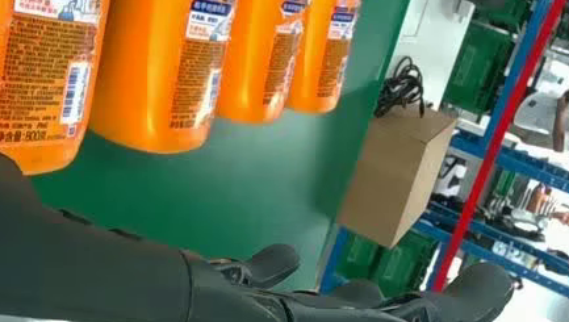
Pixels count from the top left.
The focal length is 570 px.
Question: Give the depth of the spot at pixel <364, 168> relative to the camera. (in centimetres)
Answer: That's 99.1 cm.

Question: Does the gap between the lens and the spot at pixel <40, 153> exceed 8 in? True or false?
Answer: true

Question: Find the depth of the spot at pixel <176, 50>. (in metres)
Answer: It's roughly 0.363 m from the lens.

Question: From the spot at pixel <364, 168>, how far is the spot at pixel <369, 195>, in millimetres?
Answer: Somewhere around 50 mm.

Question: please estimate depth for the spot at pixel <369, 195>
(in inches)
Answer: Around 39.5 in.

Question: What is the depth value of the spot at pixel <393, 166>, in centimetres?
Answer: Somewhere near 96.8 cm.

